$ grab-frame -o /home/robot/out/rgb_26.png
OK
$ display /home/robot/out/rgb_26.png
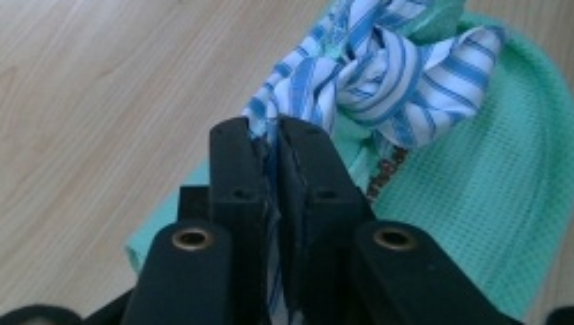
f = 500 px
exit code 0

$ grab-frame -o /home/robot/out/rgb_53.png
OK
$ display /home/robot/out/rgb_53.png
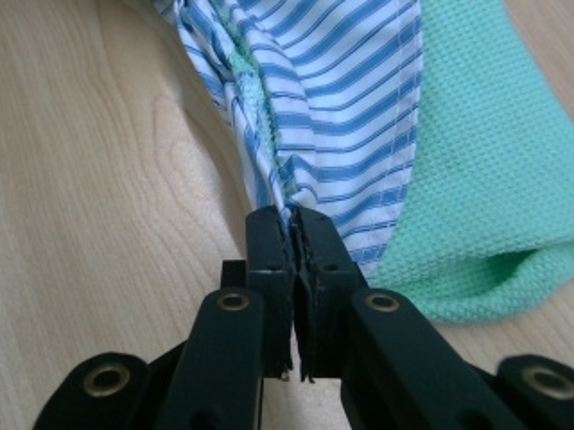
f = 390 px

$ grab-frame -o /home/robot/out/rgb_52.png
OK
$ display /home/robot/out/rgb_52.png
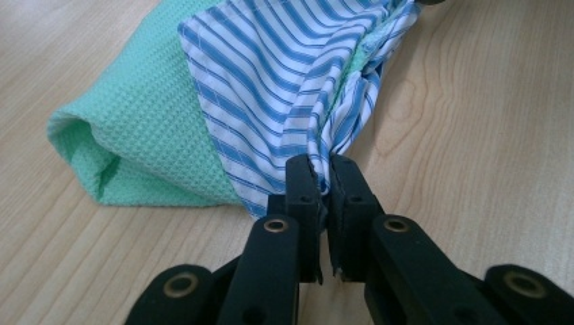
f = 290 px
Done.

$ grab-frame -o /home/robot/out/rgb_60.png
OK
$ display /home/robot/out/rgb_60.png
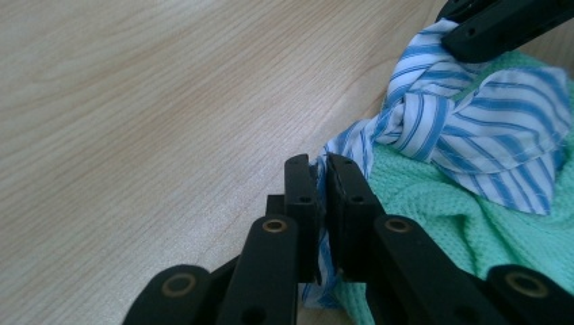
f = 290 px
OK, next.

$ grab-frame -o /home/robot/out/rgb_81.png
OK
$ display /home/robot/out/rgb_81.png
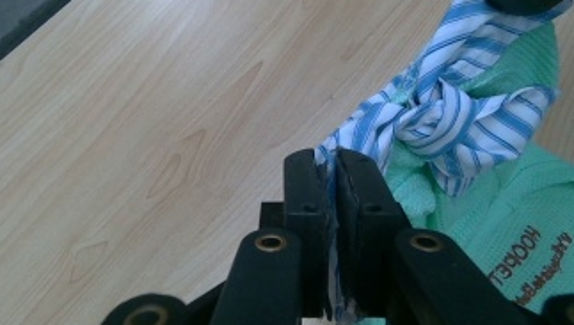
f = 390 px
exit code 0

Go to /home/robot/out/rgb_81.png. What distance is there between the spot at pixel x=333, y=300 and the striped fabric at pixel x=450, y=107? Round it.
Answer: It comes to 6 cm.
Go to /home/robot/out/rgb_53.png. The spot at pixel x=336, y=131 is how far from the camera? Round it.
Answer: Its depth is about 13 cm.
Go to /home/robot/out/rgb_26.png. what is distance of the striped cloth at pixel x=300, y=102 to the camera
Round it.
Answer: That's 11 cm.
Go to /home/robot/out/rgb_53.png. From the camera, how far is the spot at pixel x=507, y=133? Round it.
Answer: Its depth is about 14 cm.
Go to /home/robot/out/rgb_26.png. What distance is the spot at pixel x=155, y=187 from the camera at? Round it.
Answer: Roughly 22 cm from the viewpoint.
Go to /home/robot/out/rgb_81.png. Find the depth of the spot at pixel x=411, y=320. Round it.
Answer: It's roughly 7 cm from the lens.
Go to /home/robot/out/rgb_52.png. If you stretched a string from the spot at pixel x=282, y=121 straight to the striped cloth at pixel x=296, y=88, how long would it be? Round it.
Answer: roughly 2 cm
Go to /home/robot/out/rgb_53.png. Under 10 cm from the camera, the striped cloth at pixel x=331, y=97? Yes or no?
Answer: no
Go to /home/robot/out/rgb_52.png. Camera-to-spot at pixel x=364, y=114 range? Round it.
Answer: It's about 11 cm away.
